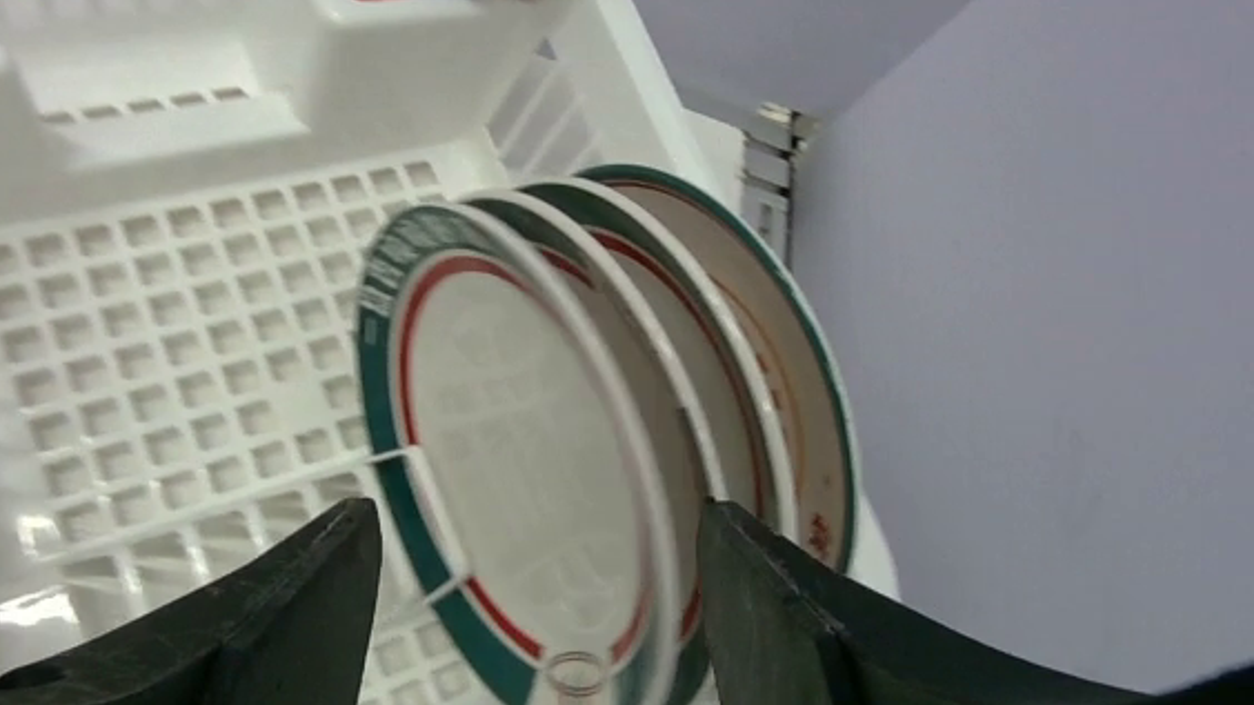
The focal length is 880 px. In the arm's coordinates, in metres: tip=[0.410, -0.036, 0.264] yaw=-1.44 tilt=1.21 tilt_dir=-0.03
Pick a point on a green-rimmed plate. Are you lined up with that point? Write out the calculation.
Green-rimmed plate: pixel (490, 376)
Going straight down, the gripper lands at: (319, 622)
Gap right in the picture ≈ 0.041 m
Gap up in the picture ≈ 0.081 m
Picture right, in the arm's axes = (cos(yaw), sin(yaw)) = (cos(-1.44), sin(-1.44)) = (0.130, -0.991)
Picture up, in the arm's axes = (-sin(yaw), cos(yaw)) = (0.991, 0.130)
Move = gap right * picture right + gap up * picture up = 0.041 * (0.130, -0.991) + 0.081 * (0.991, 0.130) = (0.086, -0.030) m
Target = tip + move = (0.410, -0.036) + (0.086, -0.030) = (0.496, -0.066) m
Distance to move = sqrt(0.086^2 + (-0.030)^2) = 0.091 m
Lined up (within 0.02 m)? 0.091 >= 0.02, so no
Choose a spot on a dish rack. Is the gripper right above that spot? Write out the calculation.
Dish rack: pixel (130, 136)
Going straight down, the gripper lands at: (319, 622)
Gap right in the picture ≈ -0.099 m
Gap up in the picture ≈ 0.196 m
Picture right, in the arm's axes = (cos(yaw), sin(yaw)) = (cos(-1.44), sin(-1.44)) = (0.130, -0.991)
Picture up, in the arm's axes = (-sin(yaw), cos(yaw)) = (0.991, 0.130)
Move = gap right * picture right + gap up * picture up = -0.099 * (0.130, -0.991) + 0.196 * (0.991, 0.130) = (0.181, 0.124) m
Target = tip + move = (0.410, -0.036) + (0.181, 0.124) = (0.591, 0.088) m
Distance to move = sqrt(0.181^2 + 0.124^2) = 0.219 m
Lined up (within 0.02 m)? 0.219 >= 0.02, so no
